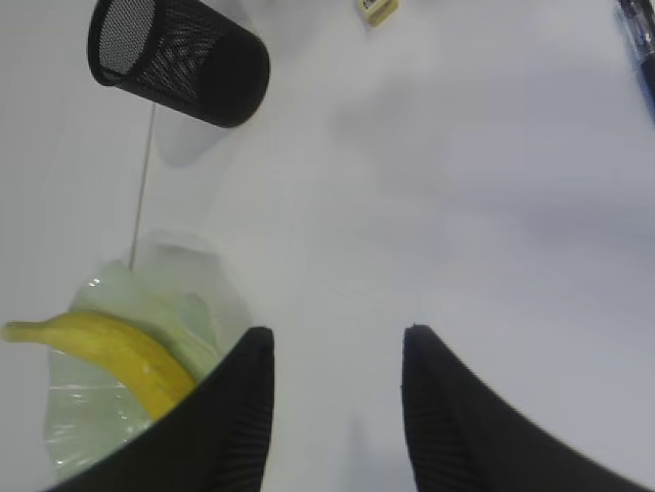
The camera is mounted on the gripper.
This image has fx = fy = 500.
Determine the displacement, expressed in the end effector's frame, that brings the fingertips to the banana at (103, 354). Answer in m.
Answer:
left: 0.184 m, down: 0.166 m, forward: 0.240 m
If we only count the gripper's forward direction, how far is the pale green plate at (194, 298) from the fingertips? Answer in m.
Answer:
0.266 m
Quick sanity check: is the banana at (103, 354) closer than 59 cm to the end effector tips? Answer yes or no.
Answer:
yes
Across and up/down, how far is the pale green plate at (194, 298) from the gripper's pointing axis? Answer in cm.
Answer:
left: 11.4 cm, down: 13.0 cm
